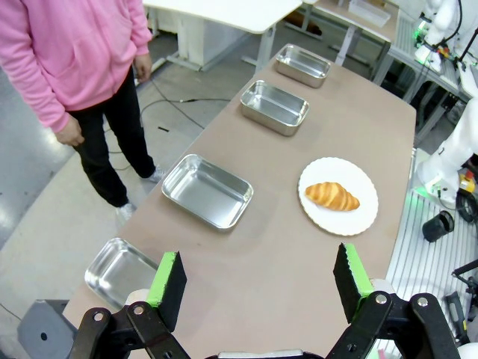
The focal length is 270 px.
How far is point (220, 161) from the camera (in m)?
0.690
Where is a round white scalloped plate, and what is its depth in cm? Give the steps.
Location: (340, 171)
Opposite edges: (307, 165), (369, 227)
Apparent size = √((369 − 307)² + (227 − 165)²) = 88 px
Actual size ≈ 22.5 cm
Depth = focal length × actual size ÷ apparent size = 270 × 22.5 ÷ 88 = 69.0 cm
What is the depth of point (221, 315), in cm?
50.7
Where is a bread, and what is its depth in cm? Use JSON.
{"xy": [329, 194], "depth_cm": 62.5}
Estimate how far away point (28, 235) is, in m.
1.376
